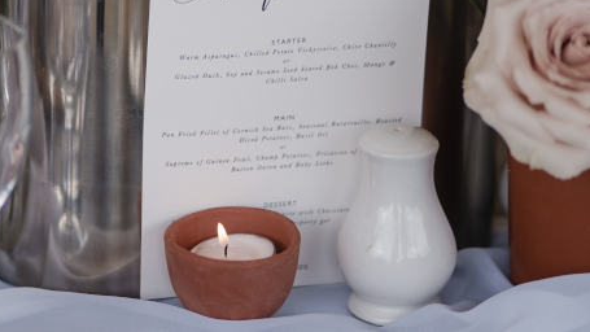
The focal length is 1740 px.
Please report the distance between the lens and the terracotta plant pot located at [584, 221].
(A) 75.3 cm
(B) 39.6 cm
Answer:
(A)
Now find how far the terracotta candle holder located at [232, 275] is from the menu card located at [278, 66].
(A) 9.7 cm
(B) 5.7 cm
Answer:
(A)
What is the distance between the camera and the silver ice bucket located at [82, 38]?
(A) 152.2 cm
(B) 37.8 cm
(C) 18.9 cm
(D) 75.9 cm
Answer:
(D)
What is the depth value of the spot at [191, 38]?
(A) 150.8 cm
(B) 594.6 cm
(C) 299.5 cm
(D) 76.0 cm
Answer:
(D)
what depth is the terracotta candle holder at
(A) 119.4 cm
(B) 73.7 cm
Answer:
(B)
